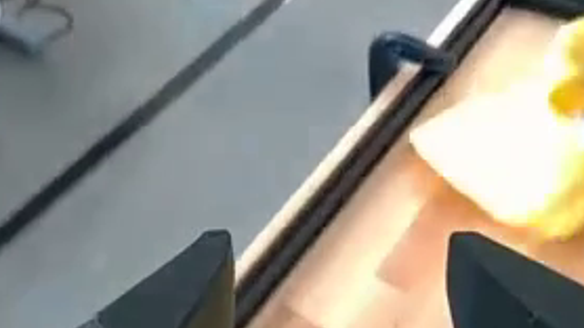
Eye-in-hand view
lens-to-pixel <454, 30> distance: 0.65 metres
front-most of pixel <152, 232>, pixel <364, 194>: pixel <364, 194>
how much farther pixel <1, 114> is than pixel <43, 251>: 0.40 metres
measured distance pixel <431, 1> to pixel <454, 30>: 1.58 metres
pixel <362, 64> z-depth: 2.00 metres
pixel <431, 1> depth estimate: 2.16 metres
